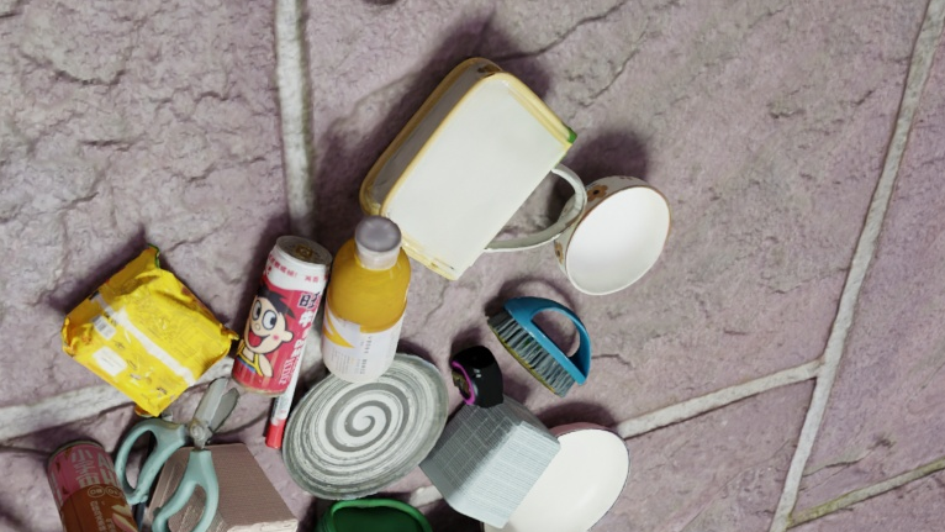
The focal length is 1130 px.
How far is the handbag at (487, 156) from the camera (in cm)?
96.2
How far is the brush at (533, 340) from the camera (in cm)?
112.2
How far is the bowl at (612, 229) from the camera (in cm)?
105.3
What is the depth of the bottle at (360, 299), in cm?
94.9
